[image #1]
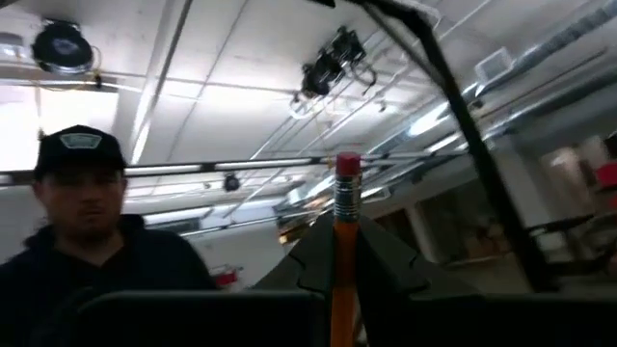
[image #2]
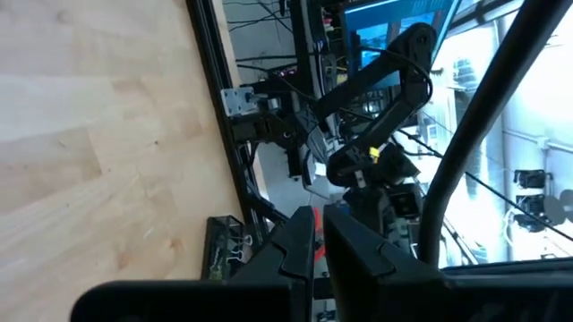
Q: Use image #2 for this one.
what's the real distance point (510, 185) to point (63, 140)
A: Roughly 14.8ft
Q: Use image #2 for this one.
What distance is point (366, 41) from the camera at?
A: Roughly 3.9ft
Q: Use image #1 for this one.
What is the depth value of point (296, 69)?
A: Roughly 9.9ft
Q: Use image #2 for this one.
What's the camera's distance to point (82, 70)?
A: Roughly 0.9ft
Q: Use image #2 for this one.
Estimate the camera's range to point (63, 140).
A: Roughly 0.8ft
